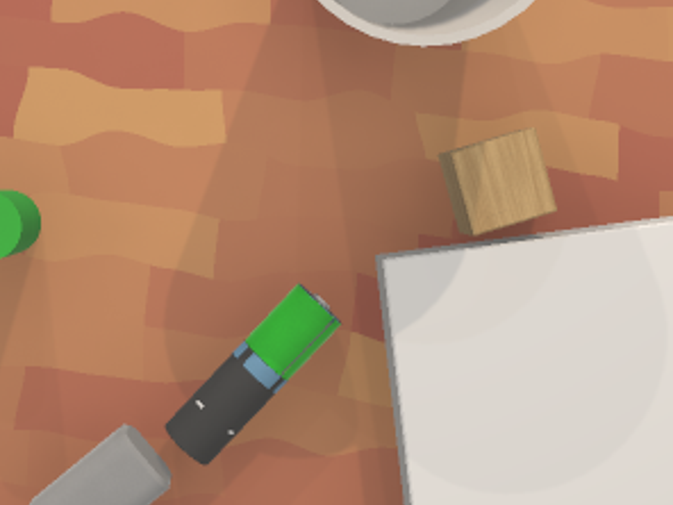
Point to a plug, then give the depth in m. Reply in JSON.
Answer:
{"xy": [96, 497], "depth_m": 0.396}

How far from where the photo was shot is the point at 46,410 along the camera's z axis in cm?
41.7

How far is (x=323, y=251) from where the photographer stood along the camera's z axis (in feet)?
1.38

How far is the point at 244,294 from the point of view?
1.377 ft

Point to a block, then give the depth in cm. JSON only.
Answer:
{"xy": [499, 183], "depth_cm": 39.5}

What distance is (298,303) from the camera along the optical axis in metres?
0.40

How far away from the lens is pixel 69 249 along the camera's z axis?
0.41 meters

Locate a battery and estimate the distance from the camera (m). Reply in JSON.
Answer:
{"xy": [253, 374], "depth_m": 0.401}

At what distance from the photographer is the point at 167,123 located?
414 millimetres

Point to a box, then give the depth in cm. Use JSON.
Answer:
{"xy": [553, 415], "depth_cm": 40.4}
